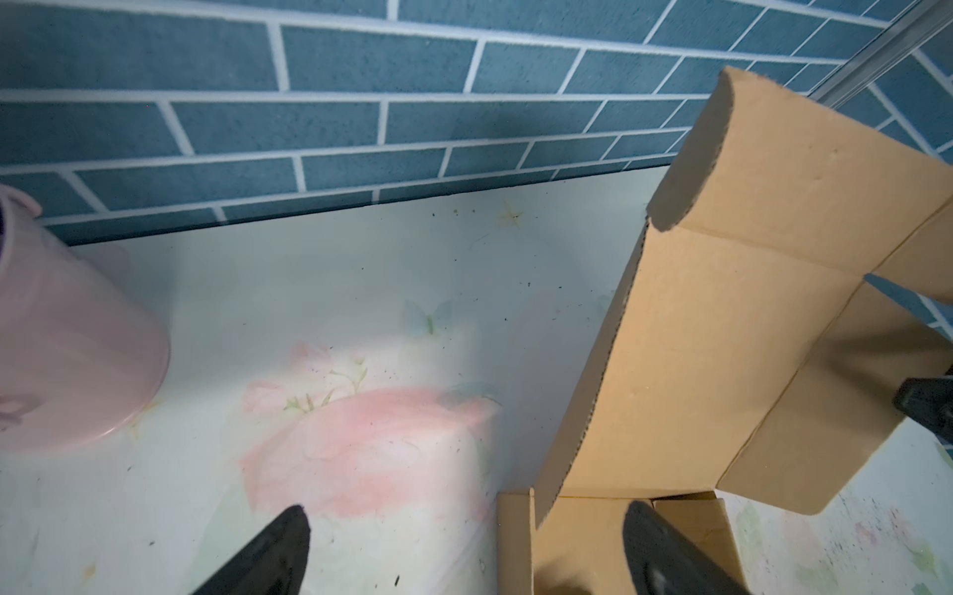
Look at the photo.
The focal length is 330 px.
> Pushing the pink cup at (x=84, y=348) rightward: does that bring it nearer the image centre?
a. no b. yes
b
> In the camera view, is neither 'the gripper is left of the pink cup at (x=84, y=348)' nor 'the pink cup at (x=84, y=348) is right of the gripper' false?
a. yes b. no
b
